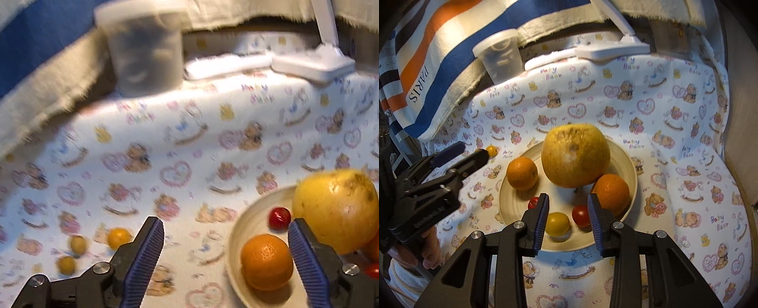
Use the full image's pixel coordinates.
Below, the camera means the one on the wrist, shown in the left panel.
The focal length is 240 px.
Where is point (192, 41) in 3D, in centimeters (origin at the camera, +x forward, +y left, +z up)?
(32.2, 0.0, 16.4)

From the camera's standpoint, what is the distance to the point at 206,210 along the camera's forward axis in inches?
11.23

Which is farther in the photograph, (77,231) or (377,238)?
(77,231)

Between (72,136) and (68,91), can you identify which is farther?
(72,136)

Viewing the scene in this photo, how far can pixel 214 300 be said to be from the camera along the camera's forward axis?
183 millimetres

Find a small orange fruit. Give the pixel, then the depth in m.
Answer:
(119, 238), 0.240 m

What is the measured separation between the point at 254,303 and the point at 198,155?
165 mm

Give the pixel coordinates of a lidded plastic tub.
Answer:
(145, 44)

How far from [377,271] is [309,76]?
0.22 m

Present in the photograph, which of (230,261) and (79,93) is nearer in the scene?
(230,261)

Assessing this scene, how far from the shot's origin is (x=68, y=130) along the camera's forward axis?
0.751 ft

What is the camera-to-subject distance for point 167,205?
0.929ft

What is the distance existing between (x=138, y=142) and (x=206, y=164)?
0.08m

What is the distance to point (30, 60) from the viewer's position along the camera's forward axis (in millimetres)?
166

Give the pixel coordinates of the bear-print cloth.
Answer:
(186, 172)

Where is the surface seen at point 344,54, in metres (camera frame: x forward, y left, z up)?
(0.301, -0.244, 0.167)

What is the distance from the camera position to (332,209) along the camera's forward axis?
161mm

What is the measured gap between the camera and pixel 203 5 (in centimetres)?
24.8

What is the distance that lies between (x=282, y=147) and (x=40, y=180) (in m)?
0.30

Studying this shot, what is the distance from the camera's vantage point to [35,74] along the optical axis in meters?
0.17
